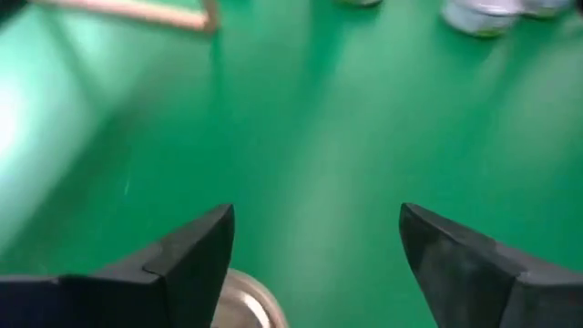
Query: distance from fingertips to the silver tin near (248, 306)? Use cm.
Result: 8.3
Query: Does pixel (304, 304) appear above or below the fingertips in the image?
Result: below
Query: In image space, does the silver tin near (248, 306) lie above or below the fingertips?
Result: below
